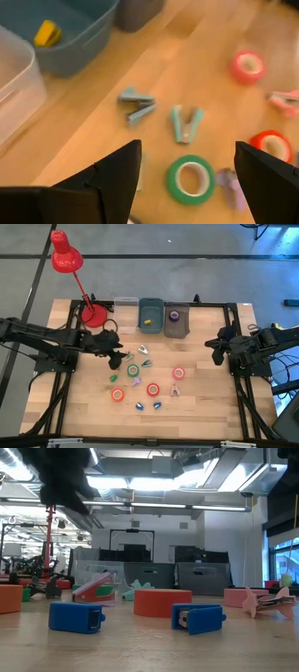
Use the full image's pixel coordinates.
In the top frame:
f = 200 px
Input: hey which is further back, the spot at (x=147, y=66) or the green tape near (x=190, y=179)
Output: The spot at (x=147, y=66) is further.
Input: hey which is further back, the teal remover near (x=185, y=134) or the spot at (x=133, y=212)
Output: The teal remover near (x=185, y=134) is further.
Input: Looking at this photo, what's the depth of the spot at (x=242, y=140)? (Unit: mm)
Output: About 308mm.
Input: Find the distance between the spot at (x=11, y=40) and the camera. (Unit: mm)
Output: Depth: 229mm.
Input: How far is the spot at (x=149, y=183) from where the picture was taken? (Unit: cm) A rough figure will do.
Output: 26cm.
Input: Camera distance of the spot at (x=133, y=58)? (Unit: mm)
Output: Maybe 335mm.
